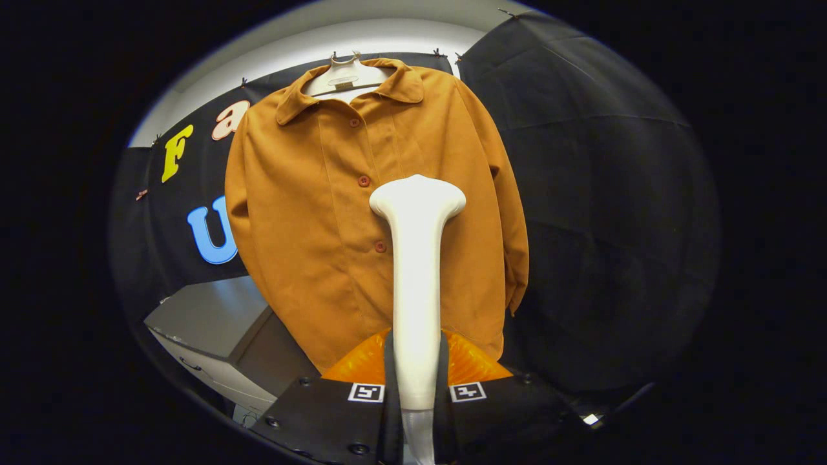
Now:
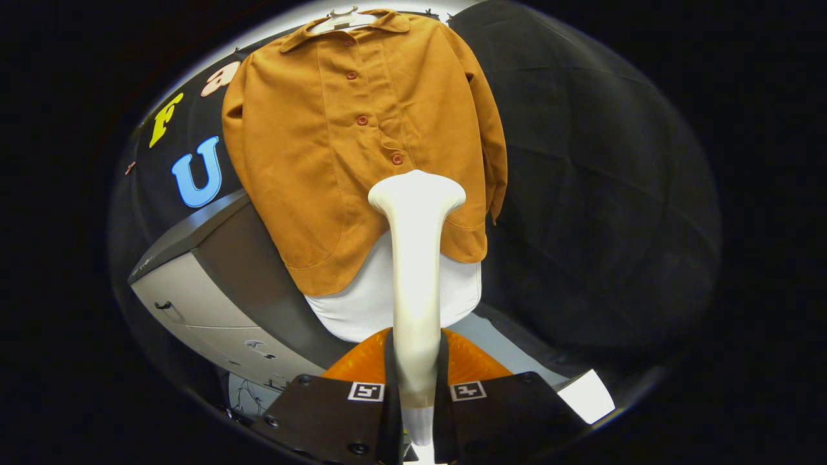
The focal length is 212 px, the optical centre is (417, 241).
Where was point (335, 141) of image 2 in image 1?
[352, 267]
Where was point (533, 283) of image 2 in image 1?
[551, 352]
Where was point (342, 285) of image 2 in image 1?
hidden
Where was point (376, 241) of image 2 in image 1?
hidden
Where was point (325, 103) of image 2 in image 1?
[338, 220]
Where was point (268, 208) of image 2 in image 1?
[292, 323]
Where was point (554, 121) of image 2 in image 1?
[574, 192]
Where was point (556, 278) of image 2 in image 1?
[573, 347]
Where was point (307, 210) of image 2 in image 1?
[331, 331]
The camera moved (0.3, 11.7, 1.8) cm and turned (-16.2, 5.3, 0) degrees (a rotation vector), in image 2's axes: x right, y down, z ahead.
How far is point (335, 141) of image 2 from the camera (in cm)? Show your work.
In image 1: (352, 267)
Lens distortion: too large to triangulate
Depth by eye ≈ 23.7 cm
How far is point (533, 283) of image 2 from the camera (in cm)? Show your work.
In image 1: (551, 352)
Lens distortion: too large to triangulate
Depth by eye ≈ 72.4 cm
